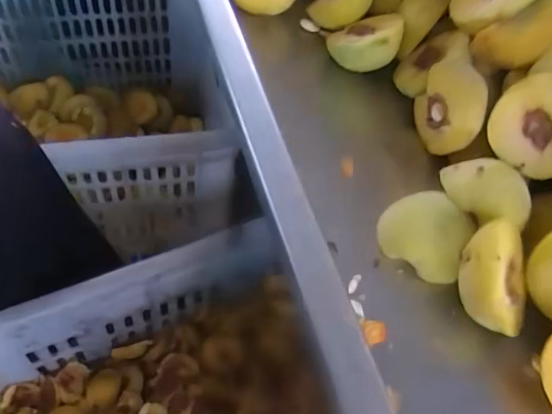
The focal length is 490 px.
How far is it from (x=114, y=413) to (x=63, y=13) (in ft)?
1.961

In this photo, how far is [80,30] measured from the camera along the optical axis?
76.1cm

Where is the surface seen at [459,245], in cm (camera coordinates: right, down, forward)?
(10.4, 2.3, 28.6)

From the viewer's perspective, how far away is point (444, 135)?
346 mm

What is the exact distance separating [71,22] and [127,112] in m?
0.161

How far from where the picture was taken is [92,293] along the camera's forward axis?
15.05 inches

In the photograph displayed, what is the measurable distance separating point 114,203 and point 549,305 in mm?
457

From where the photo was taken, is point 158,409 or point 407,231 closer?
point 407,231

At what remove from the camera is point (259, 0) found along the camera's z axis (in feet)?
1.412

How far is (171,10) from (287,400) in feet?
1.971

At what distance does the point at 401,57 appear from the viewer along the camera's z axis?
0.407 meters

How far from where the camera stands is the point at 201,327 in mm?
478

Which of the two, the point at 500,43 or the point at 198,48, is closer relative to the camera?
the point at 500,43

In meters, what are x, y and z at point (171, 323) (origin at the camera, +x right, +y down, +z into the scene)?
(-0.105, 0.116, 0.472)

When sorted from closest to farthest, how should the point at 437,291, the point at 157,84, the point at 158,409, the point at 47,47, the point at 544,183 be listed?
1. the point at 437,291
2. the point at 544,183
3. the point at 158,409
4. the point at 47,47
5. the point at 157,84

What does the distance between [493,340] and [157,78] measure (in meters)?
0.748

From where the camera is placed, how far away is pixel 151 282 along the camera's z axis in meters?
0.410

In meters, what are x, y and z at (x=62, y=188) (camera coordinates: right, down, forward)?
(-0.174, -0.015, 0.385)

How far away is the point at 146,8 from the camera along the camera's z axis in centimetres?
76.1

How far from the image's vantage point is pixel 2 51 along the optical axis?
739 millimetres

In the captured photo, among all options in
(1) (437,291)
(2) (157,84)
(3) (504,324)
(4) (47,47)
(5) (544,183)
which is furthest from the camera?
(2) (157,84)

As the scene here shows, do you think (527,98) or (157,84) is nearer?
(527,98)

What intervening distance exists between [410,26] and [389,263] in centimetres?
19.7
